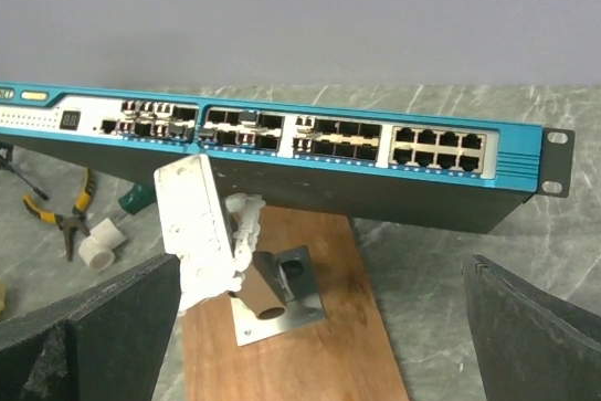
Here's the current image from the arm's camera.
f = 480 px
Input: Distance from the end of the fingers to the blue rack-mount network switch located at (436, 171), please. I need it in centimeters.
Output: 17.4 centimeters in a straight line.
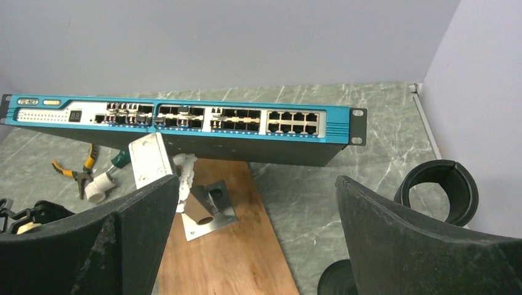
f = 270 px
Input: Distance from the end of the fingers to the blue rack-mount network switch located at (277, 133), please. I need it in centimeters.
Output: 16.0 centimeters in a straight line.
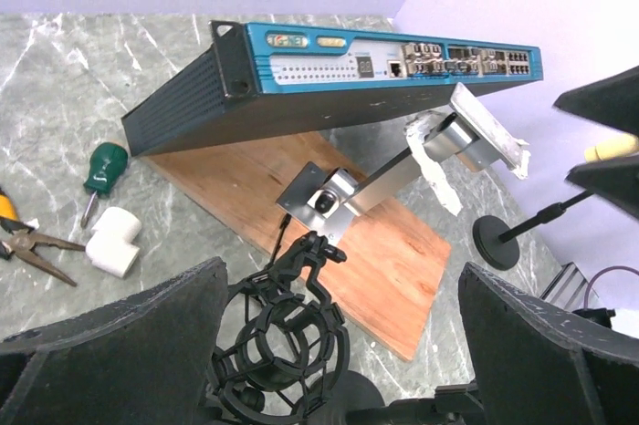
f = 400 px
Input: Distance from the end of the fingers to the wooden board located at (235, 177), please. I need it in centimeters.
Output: 39.8 centimeters in a straight line.
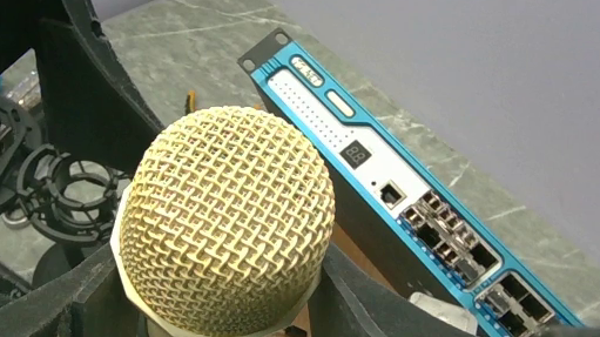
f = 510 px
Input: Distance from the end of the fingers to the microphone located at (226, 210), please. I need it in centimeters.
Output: 4.8 centimeters in a straight line.
